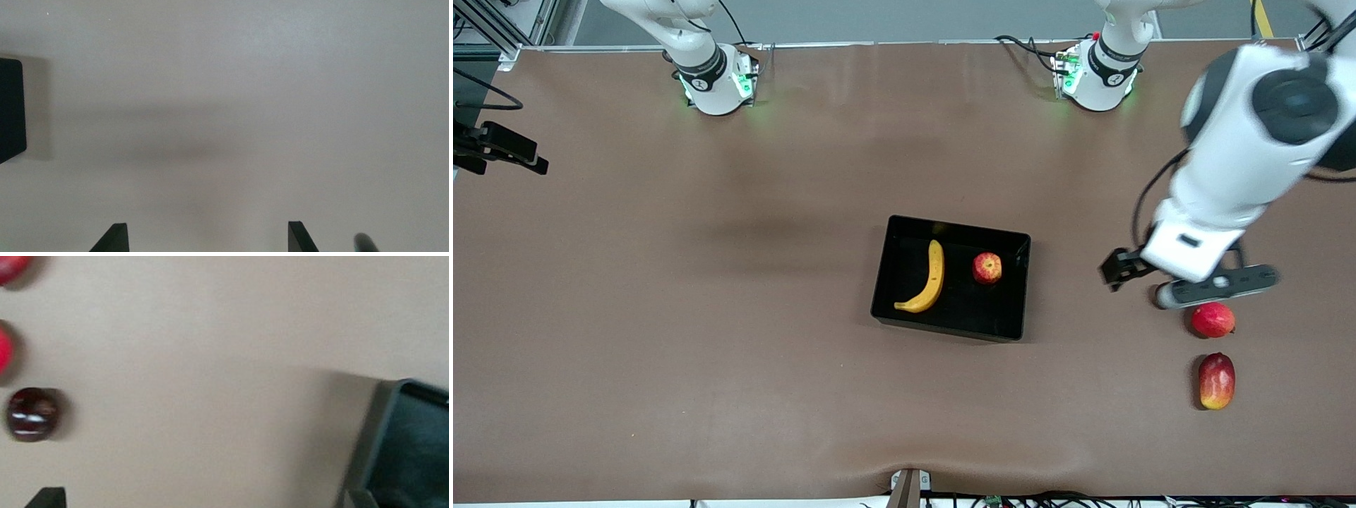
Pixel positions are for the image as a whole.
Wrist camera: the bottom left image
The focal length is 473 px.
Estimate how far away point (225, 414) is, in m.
0.537
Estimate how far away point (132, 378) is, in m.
0.544
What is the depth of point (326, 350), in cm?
52.9
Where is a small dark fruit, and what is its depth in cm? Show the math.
Location: (33, 413)
Edges: (32, 387), (32, 441)
Apparent size = 441 - 387 = 54 px
Actual size: about 5.8 cm
Distance = focal length * actual size / apparent size = 473 * 5.8 / 54 = 50.8 cm
